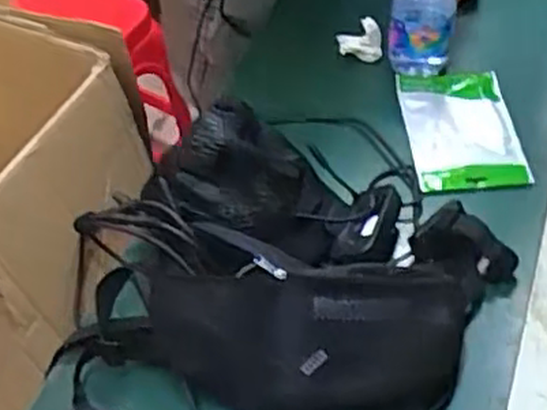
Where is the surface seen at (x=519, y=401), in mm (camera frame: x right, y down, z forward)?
(208, 167, 657)

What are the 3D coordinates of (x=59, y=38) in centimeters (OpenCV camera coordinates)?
(-21.3, -16.6, 78.2)

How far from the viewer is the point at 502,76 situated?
97.1cm

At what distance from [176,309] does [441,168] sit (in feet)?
1.103

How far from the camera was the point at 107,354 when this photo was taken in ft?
2.245

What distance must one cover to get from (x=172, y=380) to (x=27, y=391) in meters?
0.135

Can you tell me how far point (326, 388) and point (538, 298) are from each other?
23.2 cm

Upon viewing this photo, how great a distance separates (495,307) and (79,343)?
1.260 ft

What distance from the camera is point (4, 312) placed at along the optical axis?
0.671 meters

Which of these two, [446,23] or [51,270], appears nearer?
[51,270]

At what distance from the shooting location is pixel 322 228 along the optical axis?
0.737 meters

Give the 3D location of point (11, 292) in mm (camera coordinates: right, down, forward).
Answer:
(-229, 76, 674)

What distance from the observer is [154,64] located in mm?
1524

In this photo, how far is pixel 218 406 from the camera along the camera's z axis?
0.650 metres

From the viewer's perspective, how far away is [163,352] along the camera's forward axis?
0.674m

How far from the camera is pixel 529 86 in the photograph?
3.110ft

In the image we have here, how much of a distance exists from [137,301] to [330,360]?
20.6cm

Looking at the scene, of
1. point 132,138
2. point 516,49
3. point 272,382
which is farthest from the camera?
point 516,49

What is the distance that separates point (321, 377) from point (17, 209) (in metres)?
0.303

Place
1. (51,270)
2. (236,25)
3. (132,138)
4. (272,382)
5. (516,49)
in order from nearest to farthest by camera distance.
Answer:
(272,382), (51,270), (132,138), (516,49), (236,25)

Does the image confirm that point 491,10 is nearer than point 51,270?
No

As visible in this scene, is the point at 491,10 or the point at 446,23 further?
the point at 491,10

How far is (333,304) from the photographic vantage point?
2.110ft
